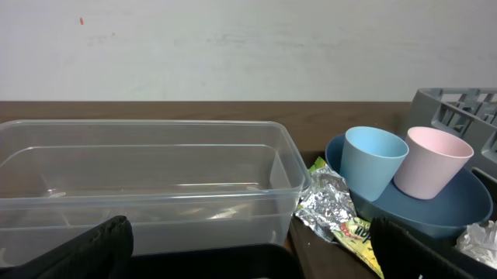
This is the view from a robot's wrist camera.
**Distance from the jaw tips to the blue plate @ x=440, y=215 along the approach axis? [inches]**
7

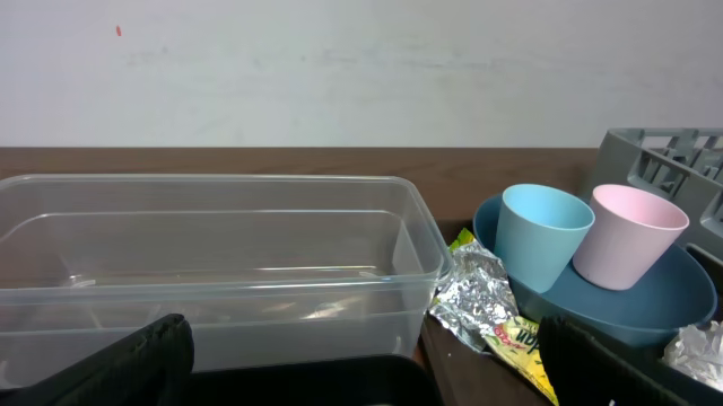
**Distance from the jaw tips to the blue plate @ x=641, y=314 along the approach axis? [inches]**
7

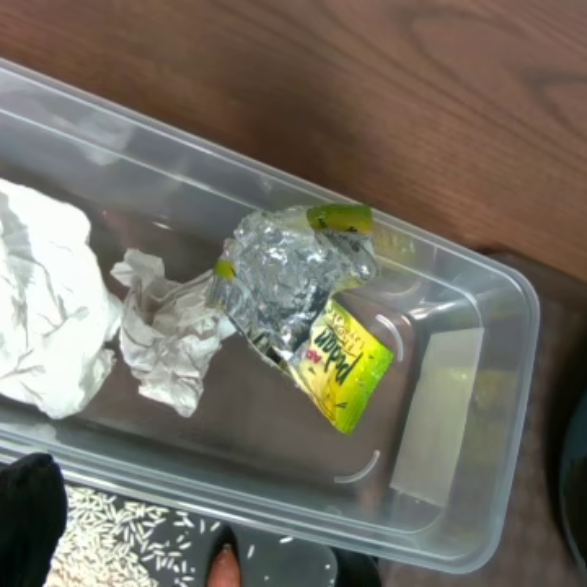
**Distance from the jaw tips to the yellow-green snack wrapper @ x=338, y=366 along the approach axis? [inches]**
7

